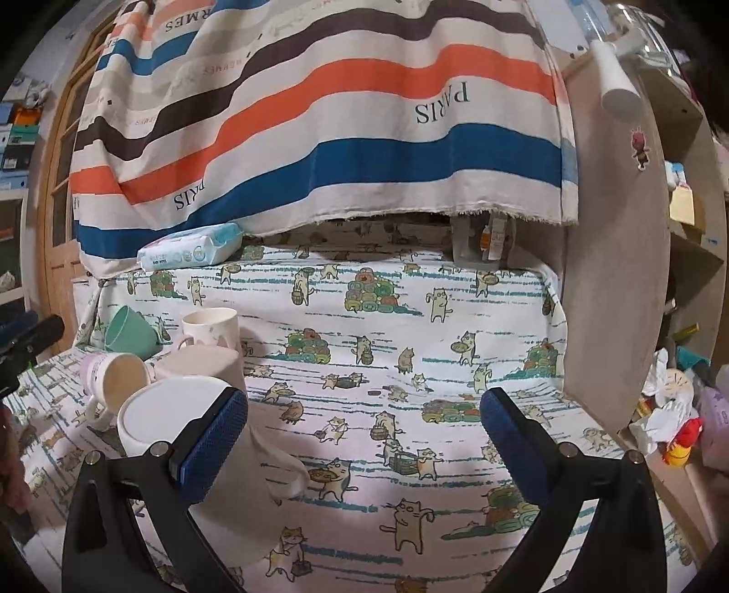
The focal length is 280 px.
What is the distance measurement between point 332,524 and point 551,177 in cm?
44.8

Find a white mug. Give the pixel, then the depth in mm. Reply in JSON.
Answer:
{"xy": [182, 411], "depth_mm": 117}

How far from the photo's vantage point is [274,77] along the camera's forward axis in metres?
0.336

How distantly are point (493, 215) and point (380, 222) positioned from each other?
0.792ft

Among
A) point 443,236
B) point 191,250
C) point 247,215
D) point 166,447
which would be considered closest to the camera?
point 166,447

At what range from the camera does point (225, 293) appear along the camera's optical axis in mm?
408

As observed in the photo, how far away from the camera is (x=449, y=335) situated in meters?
0.404

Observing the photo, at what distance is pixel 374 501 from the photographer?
0.179 m

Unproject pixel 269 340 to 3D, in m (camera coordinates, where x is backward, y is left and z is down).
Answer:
(-0.434, 0.154, 0.052)

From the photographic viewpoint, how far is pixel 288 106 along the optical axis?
0.352 m

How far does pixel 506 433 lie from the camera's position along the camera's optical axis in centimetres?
8.4

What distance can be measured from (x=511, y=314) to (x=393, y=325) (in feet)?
0.605

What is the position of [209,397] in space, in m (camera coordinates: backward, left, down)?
(-0.130, 0.085, 0.048)

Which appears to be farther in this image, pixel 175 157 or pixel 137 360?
pixel 175 157

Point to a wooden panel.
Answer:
(609, 273)

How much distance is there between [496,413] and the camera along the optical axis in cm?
9.4

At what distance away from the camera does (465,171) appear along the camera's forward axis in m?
0.296

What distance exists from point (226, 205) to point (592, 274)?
61.5 centimetres

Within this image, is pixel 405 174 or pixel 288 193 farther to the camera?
pixel 288 193
